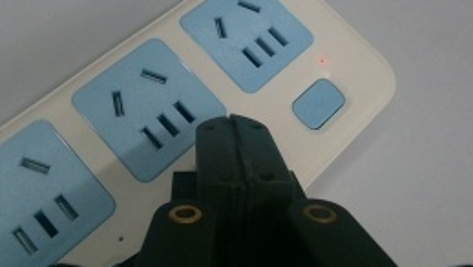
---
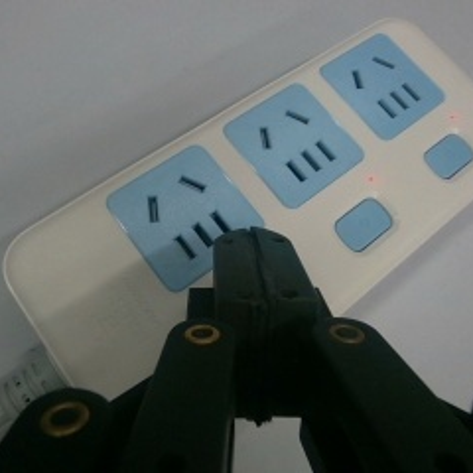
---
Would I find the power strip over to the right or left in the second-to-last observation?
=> Left.
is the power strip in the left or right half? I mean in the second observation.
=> Right.
